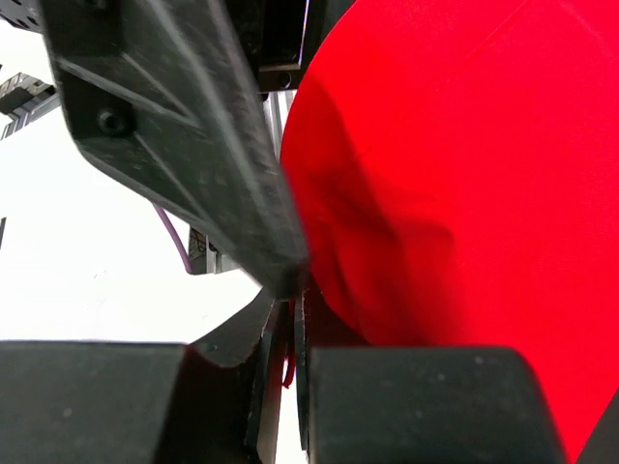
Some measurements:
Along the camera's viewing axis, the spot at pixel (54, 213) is 55.6 cm out.
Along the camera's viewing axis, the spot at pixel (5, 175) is 69.3 cm out.
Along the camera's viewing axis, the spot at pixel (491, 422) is 2.9 cm out.
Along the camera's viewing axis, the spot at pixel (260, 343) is 7.9 cm out.
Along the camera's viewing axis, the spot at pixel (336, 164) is 12.5 cm out.
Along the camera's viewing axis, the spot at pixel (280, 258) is 7.3 cm out.
